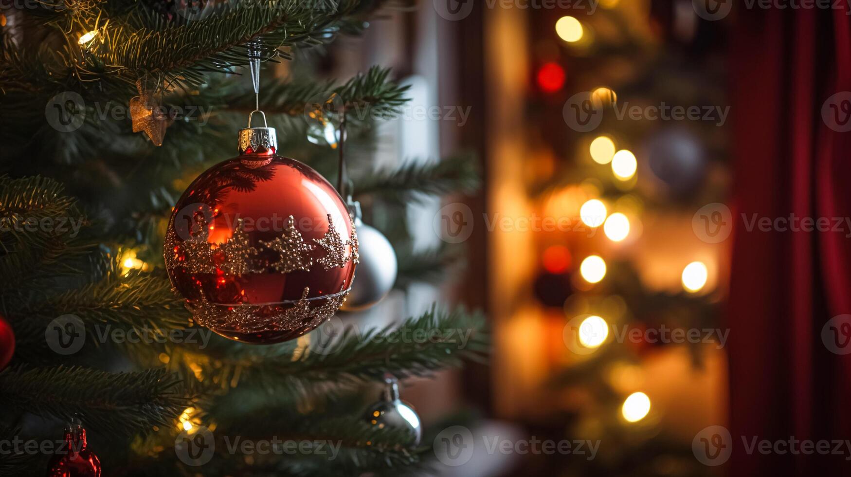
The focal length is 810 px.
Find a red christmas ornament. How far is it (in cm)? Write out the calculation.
Pixel: (261, 245)
Edges: (245, 129), (274, 342)
Span in the image = √((274 - 245)² + (342 - 129)²) = 215 px
Physical span ≈ 8.3 cm
Distance = focal length · physical span / span in the image = 810 · 8.3 / 215 = 31.3 cm
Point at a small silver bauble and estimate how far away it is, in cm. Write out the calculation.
Pixel: (370, 266)
Edges: (359, 204), (368, 307)
Span in the image = √((368 - 359)² + (307 - 204)²) = 103 px
Physical span ≈ 5.3 cm
Distance = focal length · physical span / span in the image = 810 · 5.3 / 103 = 41.7 cm
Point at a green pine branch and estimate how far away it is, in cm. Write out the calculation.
Pixel: (336, 357)
Edges: (147, 360), (487, 340)
Span in the image = √((487 - 147)² + (360 - 340)²) = 341 px
Physical span ≈ 16.7 cm
Distance = focal length · physical span / span in the image = 810 · 16.7 / 341 = 39.7 cm
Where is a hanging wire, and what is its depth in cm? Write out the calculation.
Pixel: (341, 157)
Edges: (341, 196), (344, 108)
Span in the image = √((344 - 341)² + (196 - 108)²) = 88 px
Physical span ≈ 4.4 cm
Distance = focal length · physical span / span in the image = 810 · 4.4 / 88 = 40.5 cm
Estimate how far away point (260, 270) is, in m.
0.309
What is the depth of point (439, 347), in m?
0.400
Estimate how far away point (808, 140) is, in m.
0.535
